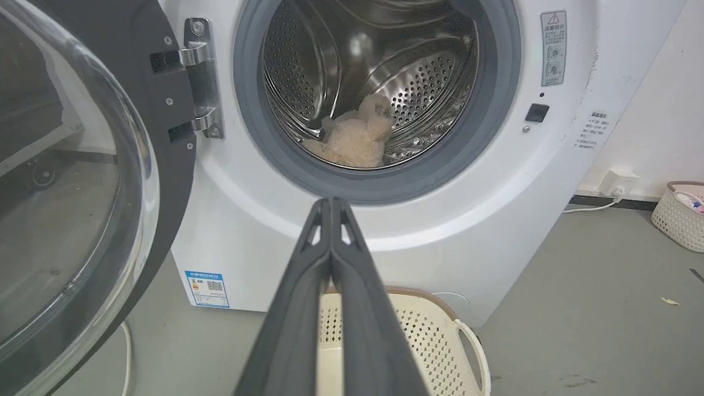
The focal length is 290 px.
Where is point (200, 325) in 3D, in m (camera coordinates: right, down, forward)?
(-0.311, 0.261, 0.575)

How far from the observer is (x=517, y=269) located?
506 mm

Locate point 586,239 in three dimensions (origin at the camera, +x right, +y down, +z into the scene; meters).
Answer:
(0.754, 0.135, 0.946)

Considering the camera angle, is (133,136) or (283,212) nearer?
(133,136)

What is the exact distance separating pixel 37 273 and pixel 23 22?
8.73 inches

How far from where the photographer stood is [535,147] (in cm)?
39.1

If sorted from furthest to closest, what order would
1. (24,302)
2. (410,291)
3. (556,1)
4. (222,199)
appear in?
(410,291), (222,199), (556,1), (24,302)

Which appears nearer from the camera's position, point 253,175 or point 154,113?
point 154,113

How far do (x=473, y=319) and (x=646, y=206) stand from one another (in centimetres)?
107.8

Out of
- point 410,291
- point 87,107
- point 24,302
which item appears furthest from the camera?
point 410,291

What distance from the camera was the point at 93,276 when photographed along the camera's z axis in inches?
9.79

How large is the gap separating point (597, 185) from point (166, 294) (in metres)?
1.415

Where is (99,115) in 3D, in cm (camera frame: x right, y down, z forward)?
(-18.0, -5.9, 18.9)

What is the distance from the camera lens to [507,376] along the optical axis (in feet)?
1.895

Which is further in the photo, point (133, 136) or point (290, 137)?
point (290, 137)

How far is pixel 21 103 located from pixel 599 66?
0.523 metres

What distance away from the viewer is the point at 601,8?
0.918 ft

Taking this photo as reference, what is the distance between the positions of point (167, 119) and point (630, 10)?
1.607ft

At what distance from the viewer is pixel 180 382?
1.619 feet

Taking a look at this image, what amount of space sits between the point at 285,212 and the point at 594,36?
0.442 meters

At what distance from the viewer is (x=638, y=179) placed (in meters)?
1.061

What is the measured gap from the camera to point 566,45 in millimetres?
317

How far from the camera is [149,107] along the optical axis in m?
0.264
